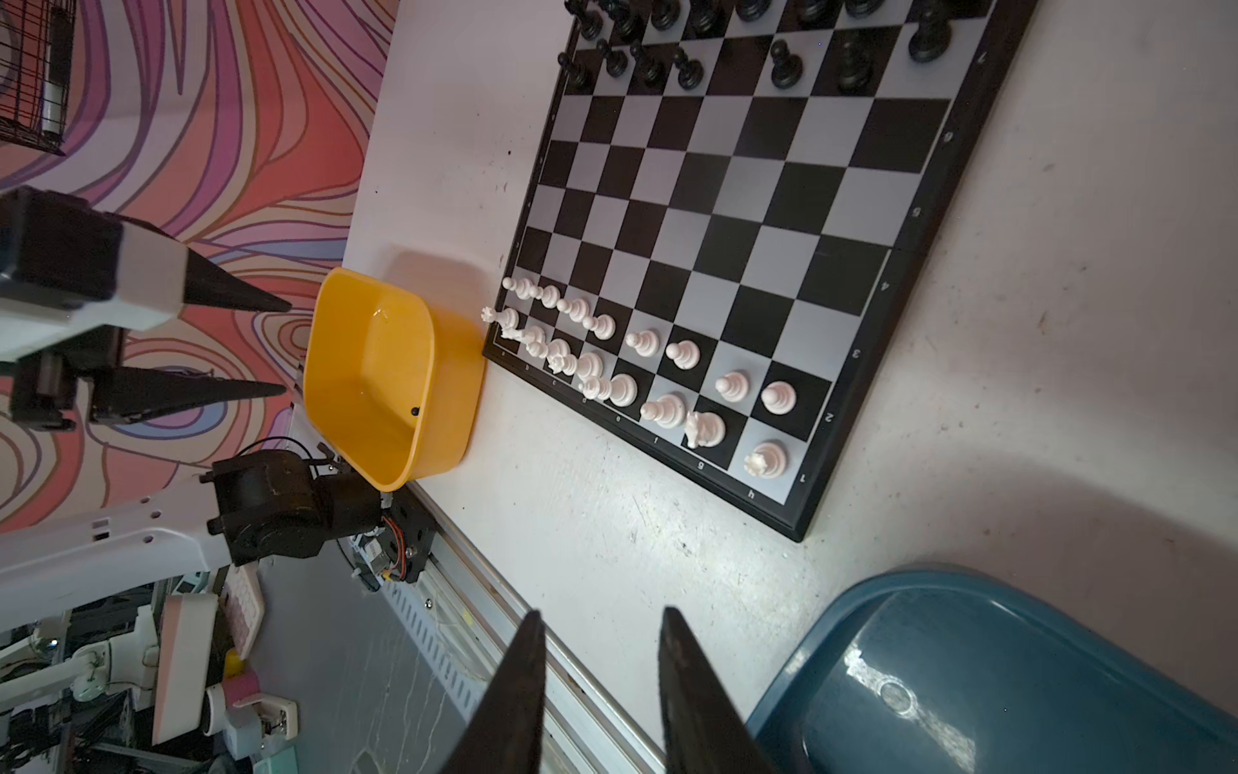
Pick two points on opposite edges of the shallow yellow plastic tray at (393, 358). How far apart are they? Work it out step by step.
True span: about 19.6 cm
Edge pixels: (369, 480), (410, 292)
Apparent span = sqrt((410 - 369)^2 + (480 - 292)^2) = 192 px
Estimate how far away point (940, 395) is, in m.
0.204
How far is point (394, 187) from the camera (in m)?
0.525
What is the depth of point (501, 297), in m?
0.374
